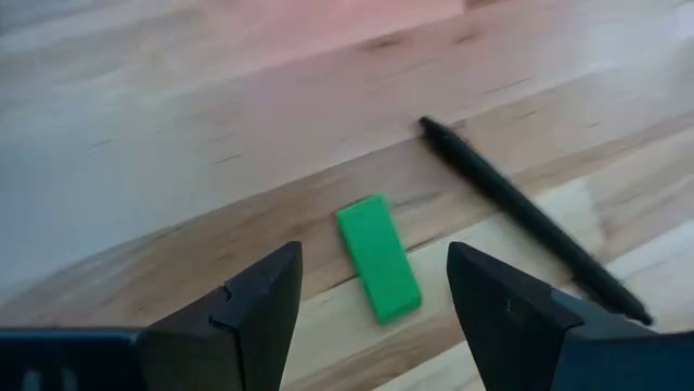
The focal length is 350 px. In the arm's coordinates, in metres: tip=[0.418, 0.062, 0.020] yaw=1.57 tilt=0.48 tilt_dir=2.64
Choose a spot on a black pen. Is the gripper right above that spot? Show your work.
Black pen: pixel (531, 218)
Where the gripper would land: (359, 252)
Error right in the image ≈ 0.077 m
Error up in the image ≈ 0.013 m
Image right, in the arm's axes = (cos(yaw), sin(yaw)) = (cos(1.57), sin(1.57)) = (0.001, 1.000)
Image up, in the arm's axes = (-sin(yaw), cos(yaw)) = (-1.000, 0.001)
Move = error right · image right + error up · image up = 0.077 · (0.001, 1.000) + 0.013 · (-1.000, 0.001) = (-0.013, 0.077) m
Goal = tip + move = (0.418, 0.062) + (-0.013, 0.077) = (0.405, 0.139) m
Distance to move = √((-0.013)² + 0.077²) = 0.078 m
Lined up (within 0.02 m)? 0.078 ≥ 0.02, so no
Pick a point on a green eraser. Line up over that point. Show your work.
Green eraser: pixel (378, 259)
Where the gripper would land: (359, 252)
Error right in the image ≈ 0.008 m
Error up in the image ≈ -0.002 m
Image right, in the arm's axes = (cos(yaw), sin(yaw)) = (cos(1.57), sin(1.57)) = (0.001, 1.000)
Image up, in the arm's axes = (-sin(yaw), cos(yaw)) = (-1.000, 0.001)
Move = error right · image right + error up · image up = 0.008 · (0.001, 1.000) + (-0.002) · (-1.000, 0.001) = (0.002, 0.008) m
Goal = tip + move = (0.418, 0.062) + (0.002, 0.008) = (0.420, 0.070) m
Distance to move = √(0.002² + 0.008²) = 0.008 m
Lined up to begin with (within 0.02 m)? 0.008 < 0.02, so yes
